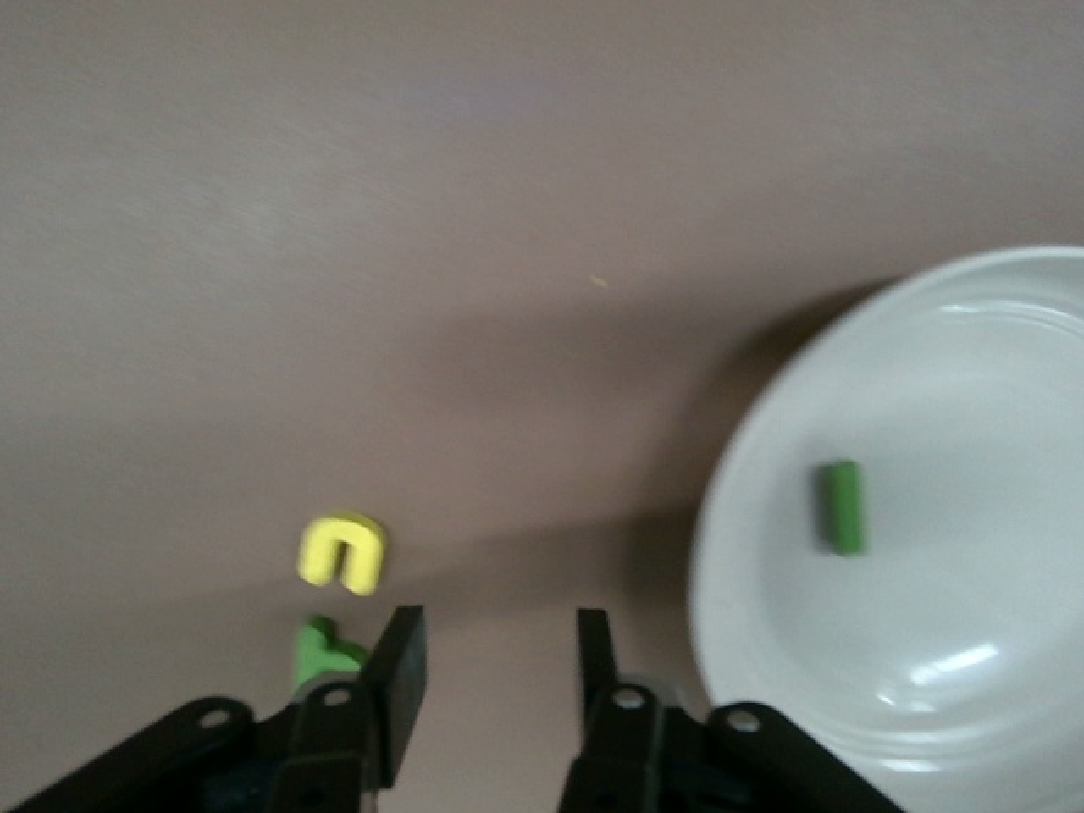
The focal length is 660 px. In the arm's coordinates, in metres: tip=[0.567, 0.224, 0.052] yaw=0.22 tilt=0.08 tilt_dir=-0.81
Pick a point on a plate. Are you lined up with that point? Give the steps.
Plate: at (923, 652)
Spot straight below the gripper: (505, 554)
Gap right in the picture ≈ 0.149 m
Gap up in the picture ≈ -0.041 m
Picture right, in the arm's axes = (cos(yaw), sin(yaw)) = (cos(0.22), sin(0.22)) = (0.976, 0.218)
Picture up, in the arm's axes = (-sin(yaw), cos(yaw)) = (-0.218, 0.976)
Move = gap right · picture right + gap up · picture up = 0.149 · (0.976, 0.218) + (-0.041) · (-0.218, 0.976) = (0.154, -0.008) m
New position = tip + move = (0.567, 0.224) + (0.154, -0.008) = (0.721, 0.216) m
Distance to move = √(0.154² + (-0.008)²) = 0.154 m
Lined up (within 0.02 m)? 0.154 ≥ 0.02, so no
